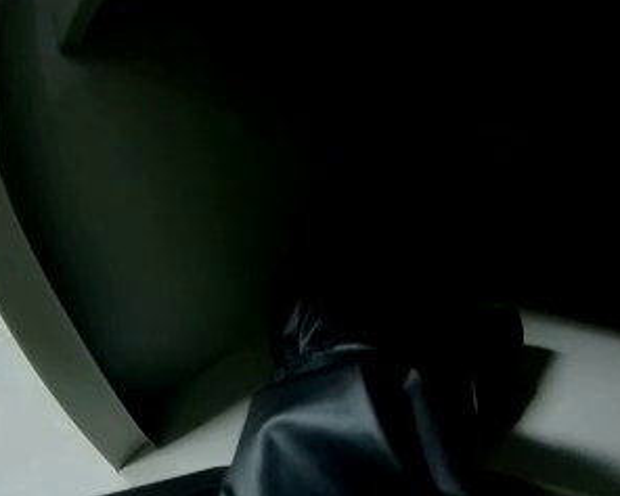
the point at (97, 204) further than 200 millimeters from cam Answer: no
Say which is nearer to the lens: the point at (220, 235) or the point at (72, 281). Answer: point at (72, 281)
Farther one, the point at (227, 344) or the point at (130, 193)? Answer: point at (227, 344)
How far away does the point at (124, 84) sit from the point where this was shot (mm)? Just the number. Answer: 141
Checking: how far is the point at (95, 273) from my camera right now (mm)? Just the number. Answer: 143
